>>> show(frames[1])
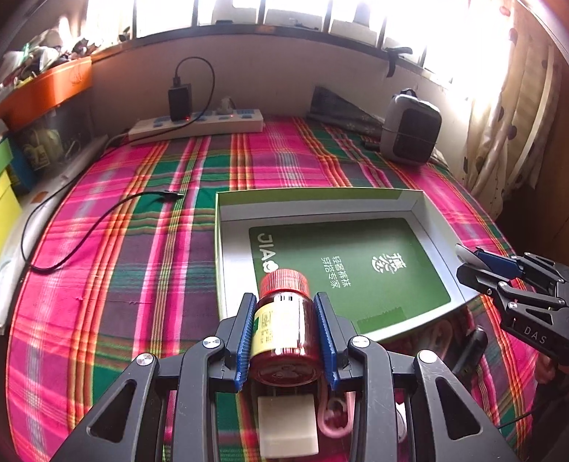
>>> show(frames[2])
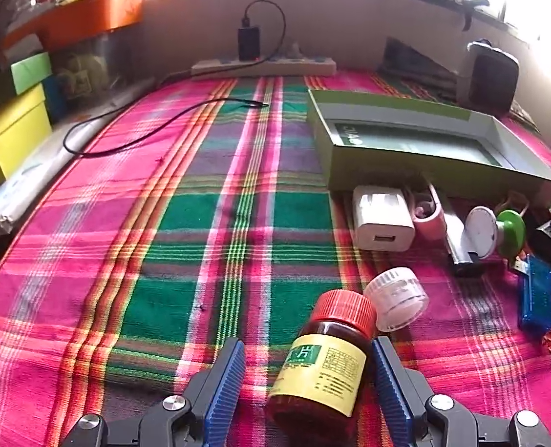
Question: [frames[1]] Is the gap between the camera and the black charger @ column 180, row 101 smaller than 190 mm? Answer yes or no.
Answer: no

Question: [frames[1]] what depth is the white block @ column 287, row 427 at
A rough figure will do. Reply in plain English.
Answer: It's 88 mm away.

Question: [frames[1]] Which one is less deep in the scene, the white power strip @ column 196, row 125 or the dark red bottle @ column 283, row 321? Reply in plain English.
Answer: The dark red bottle is nearer the lens.

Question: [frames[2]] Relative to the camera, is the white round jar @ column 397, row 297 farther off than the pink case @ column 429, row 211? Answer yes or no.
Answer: no

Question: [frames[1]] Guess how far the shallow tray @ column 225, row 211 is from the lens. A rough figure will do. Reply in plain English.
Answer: It's 205 mm away.

